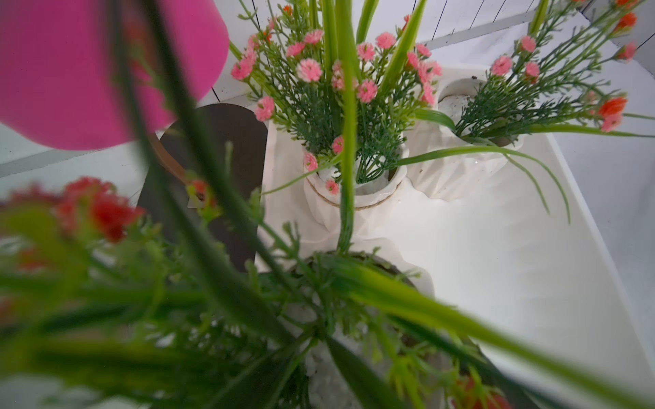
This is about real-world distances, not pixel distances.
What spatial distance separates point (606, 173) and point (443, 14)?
11.55 inches

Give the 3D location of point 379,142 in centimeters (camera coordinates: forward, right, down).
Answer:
(13.3, 2.5, -3.4)

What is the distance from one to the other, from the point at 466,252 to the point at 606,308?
0.308 feet

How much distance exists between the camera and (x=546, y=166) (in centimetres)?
19.9

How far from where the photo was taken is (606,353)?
15.9 cm

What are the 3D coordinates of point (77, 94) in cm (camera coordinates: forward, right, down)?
(6.4, -7.2, -2.9)

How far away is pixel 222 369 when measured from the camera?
0.069 m

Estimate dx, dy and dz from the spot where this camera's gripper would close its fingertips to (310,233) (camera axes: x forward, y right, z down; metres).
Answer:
(0.132, -0.026, -0.024)

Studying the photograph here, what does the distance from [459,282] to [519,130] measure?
0.131 m

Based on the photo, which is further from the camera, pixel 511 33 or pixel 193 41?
pixel 511 33

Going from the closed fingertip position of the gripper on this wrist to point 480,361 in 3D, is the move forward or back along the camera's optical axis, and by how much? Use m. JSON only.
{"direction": "back", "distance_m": 0.025}

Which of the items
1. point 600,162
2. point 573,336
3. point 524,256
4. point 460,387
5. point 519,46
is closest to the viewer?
point 460,387

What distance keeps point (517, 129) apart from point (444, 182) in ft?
0.223

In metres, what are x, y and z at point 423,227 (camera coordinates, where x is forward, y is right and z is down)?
(0.235, 0.088, 0.021)

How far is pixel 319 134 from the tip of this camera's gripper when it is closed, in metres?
0.094

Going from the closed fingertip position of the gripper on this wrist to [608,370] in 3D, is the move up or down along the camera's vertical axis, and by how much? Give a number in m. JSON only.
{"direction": "down", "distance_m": 0.057}

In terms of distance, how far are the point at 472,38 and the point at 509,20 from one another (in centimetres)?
8.3

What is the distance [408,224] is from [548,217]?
0.115 meters

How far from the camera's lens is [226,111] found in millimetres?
261

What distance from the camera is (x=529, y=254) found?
8.32 inches

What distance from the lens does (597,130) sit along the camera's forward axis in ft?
0.451

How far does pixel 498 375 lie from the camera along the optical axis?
6.6cm

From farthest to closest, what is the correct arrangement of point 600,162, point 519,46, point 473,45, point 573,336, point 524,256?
point 473,45
point 600,162
point 524,256
point 573,336
point 519,46

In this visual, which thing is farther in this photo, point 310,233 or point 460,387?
point 310,233

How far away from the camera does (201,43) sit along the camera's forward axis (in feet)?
0.263

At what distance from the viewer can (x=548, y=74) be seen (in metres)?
0.147

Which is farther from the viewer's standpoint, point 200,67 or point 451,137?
point 451,137
